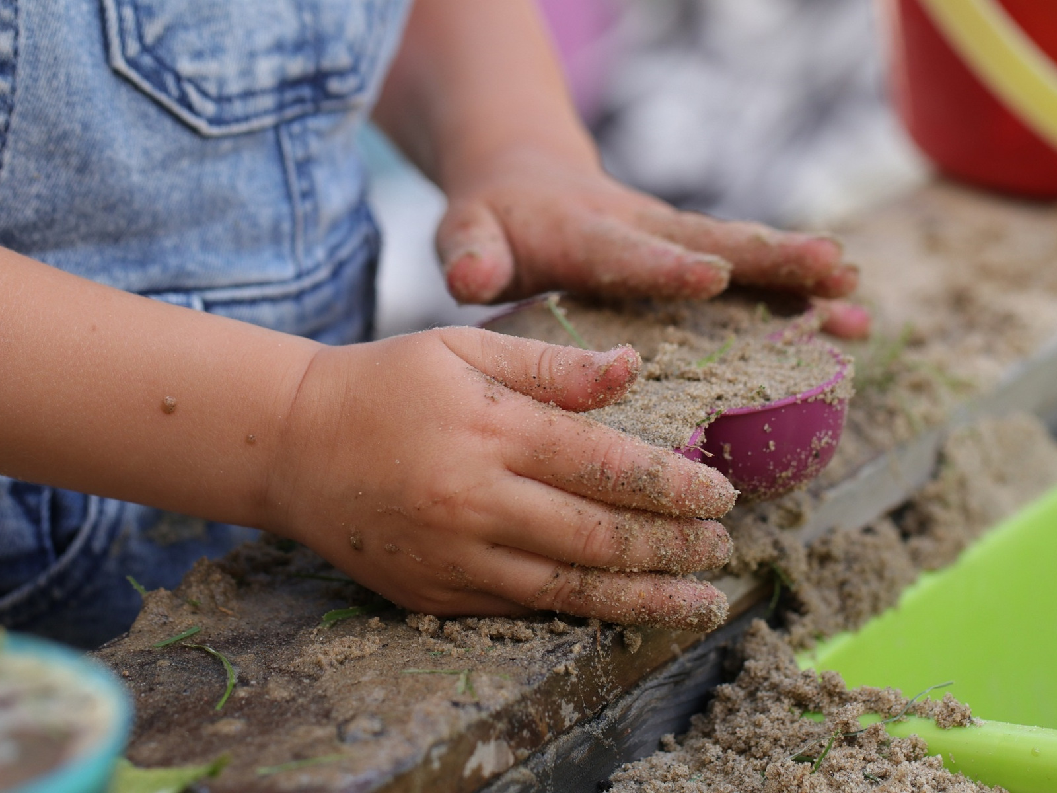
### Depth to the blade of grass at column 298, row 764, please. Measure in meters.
0.34 m

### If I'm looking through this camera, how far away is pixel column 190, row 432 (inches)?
15 in

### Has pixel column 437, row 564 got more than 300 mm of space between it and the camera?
yes

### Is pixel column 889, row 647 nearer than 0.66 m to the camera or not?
yes

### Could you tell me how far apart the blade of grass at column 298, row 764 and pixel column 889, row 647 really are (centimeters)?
22 cm

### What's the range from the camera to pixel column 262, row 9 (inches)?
18 in

